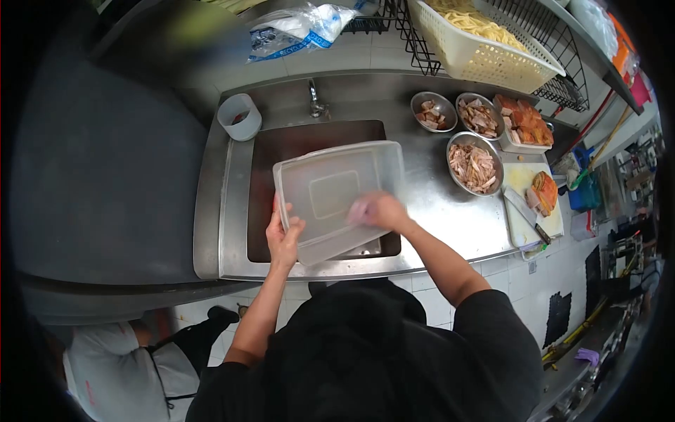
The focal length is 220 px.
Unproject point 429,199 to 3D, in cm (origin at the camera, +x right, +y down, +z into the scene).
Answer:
(30.5, -1.4, 70.2)

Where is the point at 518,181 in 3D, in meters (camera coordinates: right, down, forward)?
(0.754, -0.092, 0.686)

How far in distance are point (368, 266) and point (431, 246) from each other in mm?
242

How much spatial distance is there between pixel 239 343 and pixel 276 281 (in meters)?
0.165

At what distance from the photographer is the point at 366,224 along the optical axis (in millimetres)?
583

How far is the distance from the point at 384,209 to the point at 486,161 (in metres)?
0.431

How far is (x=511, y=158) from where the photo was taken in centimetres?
73.2

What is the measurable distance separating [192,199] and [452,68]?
72.9 centimetres

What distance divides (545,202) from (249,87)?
1.277 m

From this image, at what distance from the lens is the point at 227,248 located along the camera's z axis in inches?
26.35

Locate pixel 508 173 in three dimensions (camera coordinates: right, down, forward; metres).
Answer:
(0.705, -0.128, 0.701)

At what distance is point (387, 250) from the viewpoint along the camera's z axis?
0.951m

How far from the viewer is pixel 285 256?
16.36 inches

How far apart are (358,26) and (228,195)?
69.8 cm

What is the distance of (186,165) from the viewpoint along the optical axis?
54.3 cm

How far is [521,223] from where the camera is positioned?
0.621 m

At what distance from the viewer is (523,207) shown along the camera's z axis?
0.639 m

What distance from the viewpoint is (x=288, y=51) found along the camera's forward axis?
0.273 m
